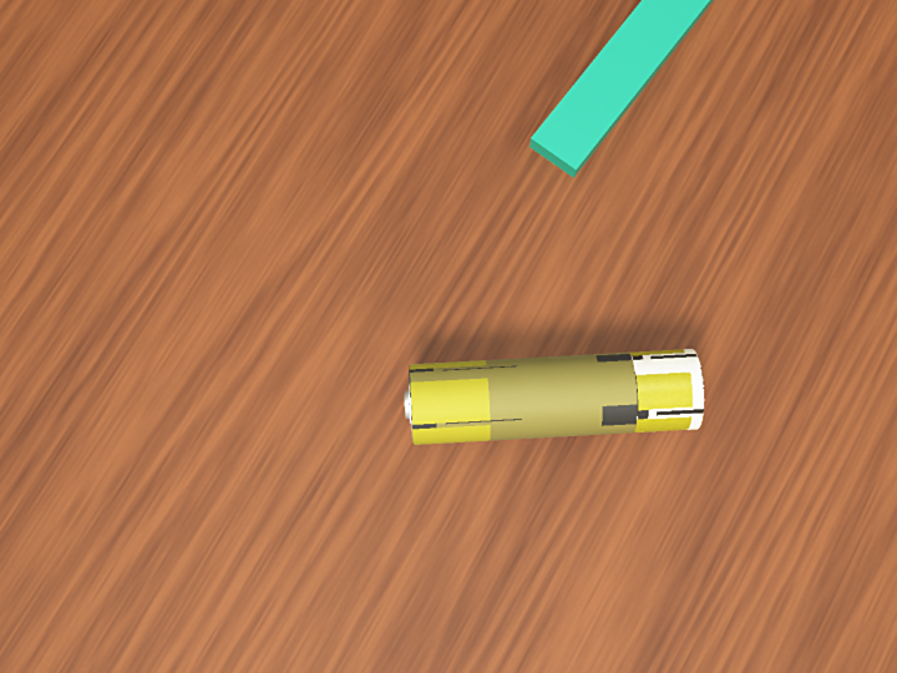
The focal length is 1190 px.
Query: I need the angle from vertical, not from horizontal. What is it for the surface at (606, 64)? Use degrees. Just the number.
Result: 90
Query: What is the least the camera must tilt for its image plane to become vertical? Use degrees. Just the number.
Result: 76
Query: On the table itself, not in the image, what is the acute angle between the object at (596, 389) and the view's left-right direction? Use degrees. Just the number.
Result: 3
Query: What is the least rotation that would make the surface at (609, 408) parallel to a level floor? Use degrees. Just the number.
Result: 32
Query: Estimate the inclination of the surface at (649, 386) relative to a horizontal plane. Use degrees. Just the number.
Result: 5
